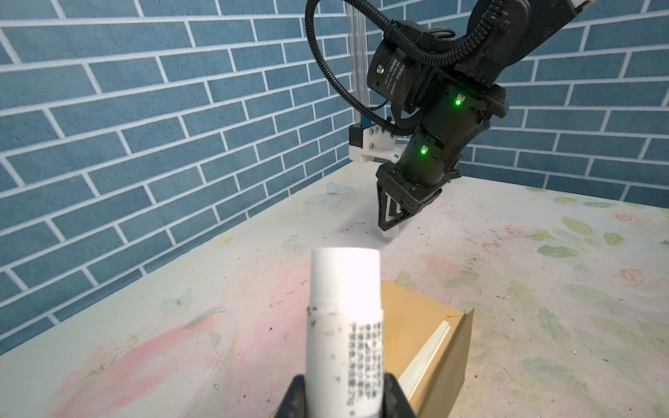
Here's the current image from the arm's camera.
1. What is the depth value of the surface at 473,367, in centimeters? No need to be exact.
Depth: 26 centimeters.
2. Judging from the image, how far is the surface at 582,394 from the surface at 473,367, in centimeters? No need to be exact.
The distance is about 9 centimeters.
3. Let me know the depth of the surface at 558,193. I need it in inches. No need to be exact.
Somewhere near 20 inches.
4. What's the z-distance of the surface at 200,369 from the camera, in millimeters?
Maybe 300 millimeters.
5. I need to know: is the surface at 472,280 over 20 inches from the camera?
no
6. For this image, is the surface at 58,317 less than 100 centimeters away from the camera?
yes
